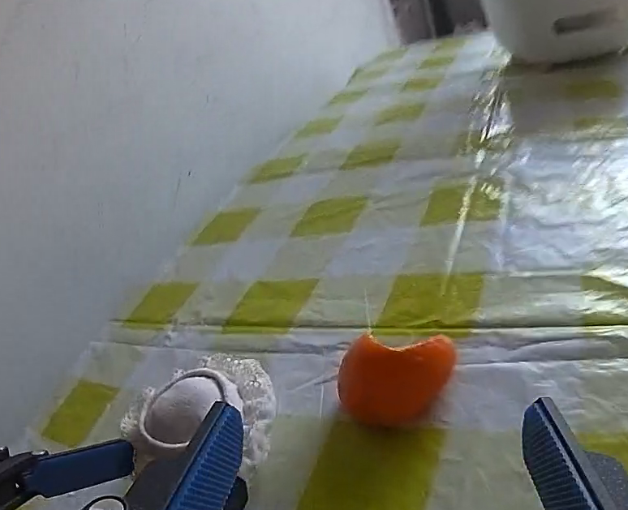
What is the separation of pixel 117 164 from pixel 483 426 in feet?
2.001

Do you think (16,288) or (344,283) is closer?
(344,283)

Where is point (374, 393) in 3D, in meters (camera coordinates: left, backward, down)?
(-0.026, -0.213, 0.061)

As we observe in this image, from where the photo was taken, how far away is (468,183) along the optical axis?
378 millimetres

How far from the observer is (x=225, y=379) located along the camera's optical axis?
234mm

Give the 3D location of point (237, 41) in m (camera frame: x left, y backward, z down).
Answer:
(0.149, -0.855, -0.391)

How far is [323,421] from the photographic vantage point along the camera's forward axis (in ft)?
0.772

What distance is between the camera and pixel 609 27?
0.491 metres

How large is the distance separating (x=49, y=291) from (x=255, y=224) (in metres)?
0.307

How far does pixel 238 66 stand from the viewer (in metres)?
0.859

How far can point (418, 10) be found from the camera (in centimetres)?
161.7

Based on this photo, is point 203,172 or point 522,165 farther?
point 203,172

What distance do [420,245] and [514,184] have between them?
0.094 meters

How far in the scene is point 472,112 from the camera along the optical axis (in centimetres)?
50.4

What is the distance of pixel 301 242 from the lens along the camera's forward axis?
0.395 metres

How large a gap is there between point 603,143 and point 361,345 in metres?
0.288

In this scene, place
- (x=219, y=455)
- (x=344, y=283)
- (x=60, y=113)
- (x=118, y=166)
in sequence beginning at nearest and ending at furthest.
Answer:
(x=219, y=455)
(x=344, y=283)
(x=60, y=113)
(x=118, y=166)

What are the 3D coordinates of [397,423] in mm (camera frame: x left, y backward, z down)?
(-36, -213, 75)

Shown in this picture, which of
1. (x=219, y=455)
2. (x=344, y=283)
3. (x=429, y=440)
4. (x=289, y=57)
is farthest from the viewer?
(x=289, y=57)

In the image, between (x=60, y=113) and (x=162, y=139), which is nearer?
(x=60, y=113)

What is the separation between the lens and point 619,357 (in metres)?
0.194

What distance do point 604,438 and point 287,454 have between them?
144 mm

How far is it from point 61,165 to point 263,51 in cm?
48.9
